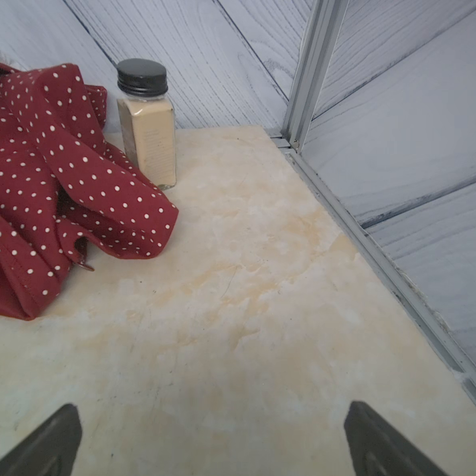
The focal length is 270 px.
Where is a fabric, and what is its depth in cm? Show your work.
Pixel: (5, 134)
Edges: (12, 316), (50, 67)
Apparent span = √((50 − 12)² + (316 − 67)²) = 252 px
Physical span ≈ 17.2 cm
Distance = focal length × physical span ÷ apparent span = 270 × 17.2 ÷ 252 = 18.4 cm
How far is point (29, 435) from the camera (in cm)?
7.4
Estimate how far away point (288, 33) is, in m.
0.365
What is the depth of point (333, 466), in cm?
15.0
